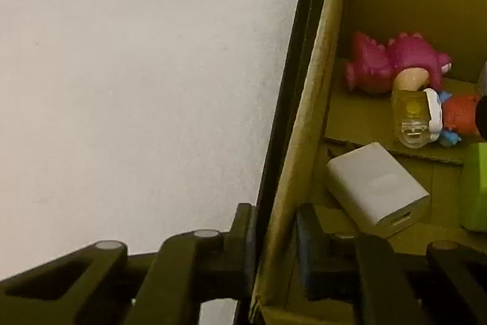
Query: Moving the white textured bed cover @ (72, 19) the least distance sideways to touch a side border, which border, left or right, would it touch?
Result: Left.
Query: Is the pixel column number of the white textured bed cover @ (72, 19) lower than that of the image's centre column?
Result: Yes.
